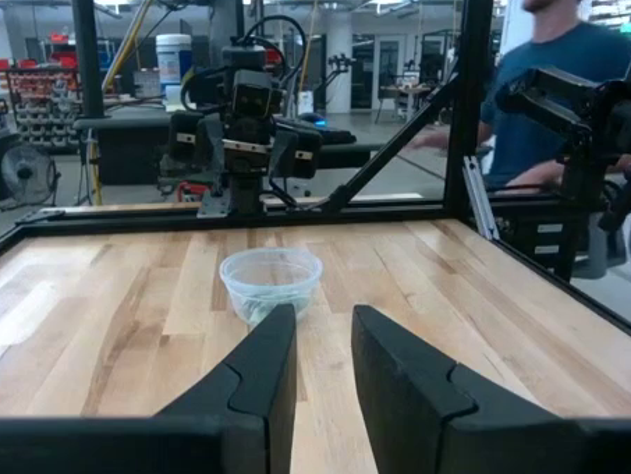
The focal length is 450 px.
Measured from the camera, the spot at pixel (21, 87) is 366.7 centimetres away.
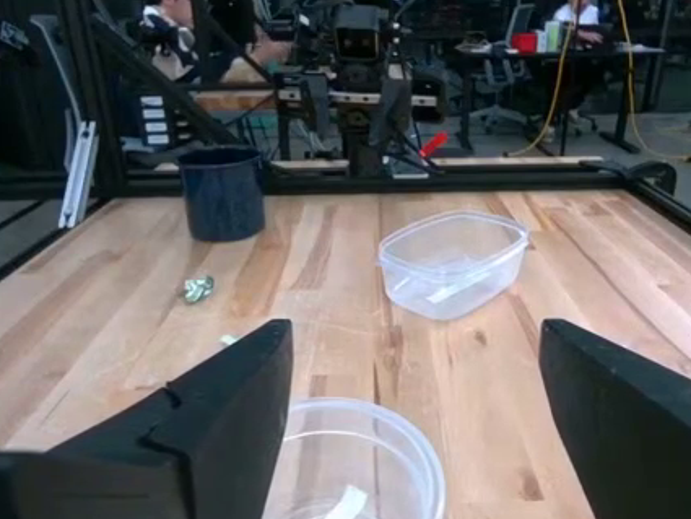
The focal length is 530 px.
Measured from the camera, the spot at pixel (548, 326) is 10.5 centimetres away.
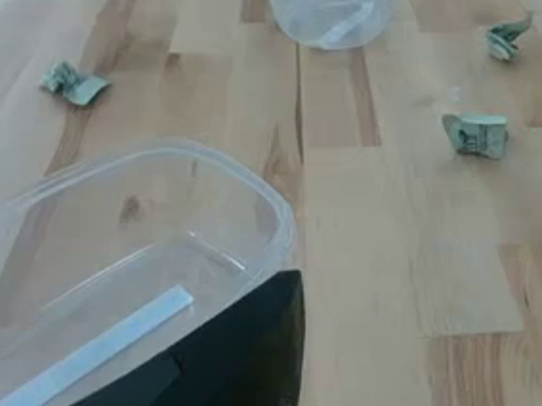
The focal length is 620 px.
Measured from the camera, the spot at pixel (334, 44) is 41.4 centimetres away.
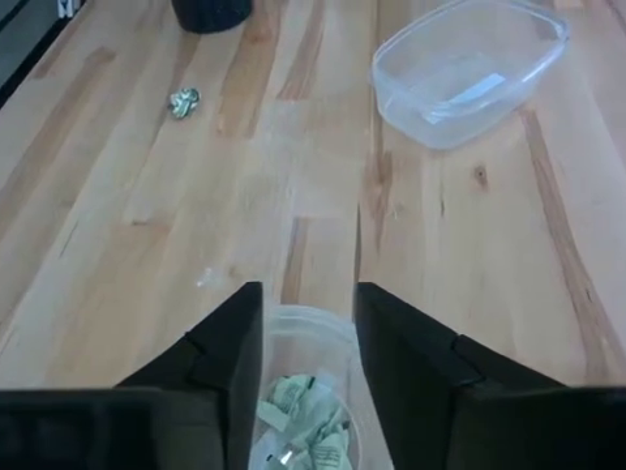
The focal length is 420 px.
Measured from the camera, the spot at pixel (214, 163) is 33.3 centimetres away.
